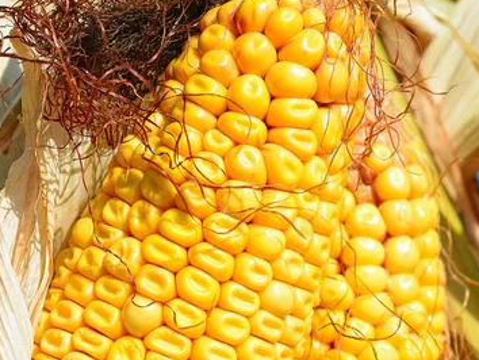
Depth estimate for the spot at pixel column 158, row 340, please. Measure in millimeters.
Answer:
291 millimeters.
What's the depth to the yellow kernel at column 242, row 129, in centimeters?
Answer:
28.9 centimeters.
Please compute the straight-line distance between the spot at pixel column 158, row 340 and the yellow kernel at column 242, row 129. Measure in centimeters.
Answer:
4.6 centimeters.
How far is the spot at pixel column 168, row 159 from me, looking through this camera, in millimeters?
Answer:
292 millimeters.
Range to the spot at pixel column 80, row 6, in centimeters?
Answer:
30.5 centimeters.
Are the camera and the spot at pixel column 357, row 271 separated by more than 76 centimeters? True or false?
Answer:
False.
